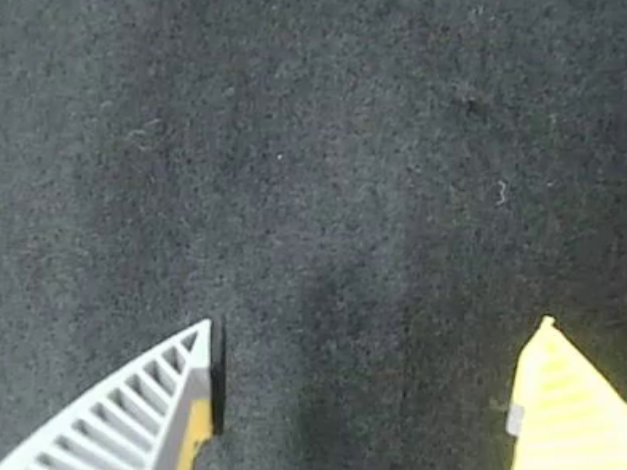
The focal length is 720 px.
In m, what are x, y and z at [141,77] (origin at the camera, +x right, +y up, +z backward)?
(-0.039, 0.035, -0.160)

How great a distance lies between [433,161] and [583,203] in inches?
1.22

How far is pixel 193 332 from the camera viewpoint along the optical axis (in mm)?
118

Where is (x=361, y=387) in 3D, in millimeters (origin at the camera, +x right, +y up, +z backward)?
(10, -32, -151)

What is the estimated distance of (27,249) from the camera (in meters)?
0.158

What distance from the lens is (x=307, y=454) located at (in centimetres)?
15.1

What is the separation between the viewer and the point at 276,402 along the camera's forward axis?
0.152 m

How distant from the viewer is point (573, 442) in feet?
0.335

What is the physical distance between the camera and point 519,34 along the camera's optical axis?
0.157 meters

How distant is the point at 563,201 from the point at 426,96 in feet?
0.116

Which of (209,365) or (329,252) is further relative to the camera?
(329,252)

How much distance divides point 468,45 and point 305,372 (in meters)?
0.077

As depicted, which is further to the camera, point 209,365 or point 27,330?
point 27,330

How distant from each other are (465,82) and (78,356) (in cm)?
10.2

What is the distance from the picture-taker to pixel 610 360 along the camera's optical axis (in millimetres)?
150

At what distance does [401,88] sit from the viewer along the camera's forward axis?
157 mm

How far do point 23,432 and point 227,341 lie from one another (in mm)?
49

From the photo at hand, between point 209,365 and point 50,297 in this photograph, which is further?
point 50,297

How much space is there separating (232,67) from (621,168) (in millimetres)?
84

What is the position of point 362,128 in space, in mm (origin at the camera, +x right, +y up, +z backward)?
(11, 23, -157)

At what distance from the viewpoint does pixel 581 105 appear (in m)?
0.155
